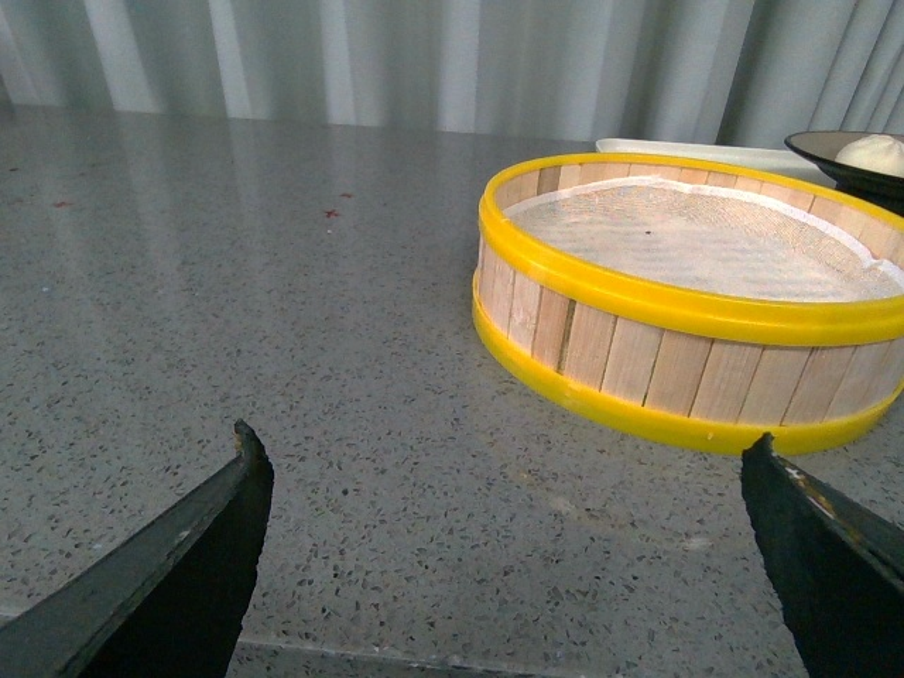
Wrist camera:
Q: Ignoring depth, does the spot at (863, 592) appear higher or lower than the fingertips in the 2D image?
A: lower
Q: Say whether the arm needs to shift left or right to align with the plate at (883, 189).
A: right
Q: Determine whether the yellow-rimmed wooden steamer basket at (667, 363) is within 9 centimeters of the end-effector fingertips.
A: no
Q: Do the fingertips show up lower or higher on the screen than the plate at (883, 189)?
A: lower
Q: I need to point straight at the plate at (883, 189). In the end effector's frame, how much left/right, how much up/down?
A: right 28.4 centimeters; down 3.0 centimeters
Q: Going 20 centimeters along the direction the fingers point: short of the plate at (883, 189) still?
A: yes
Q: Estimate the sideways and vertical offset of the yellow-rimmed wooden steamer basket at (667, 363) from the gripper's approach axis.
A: right 7.1 centimeters; down 4.3 centimeters
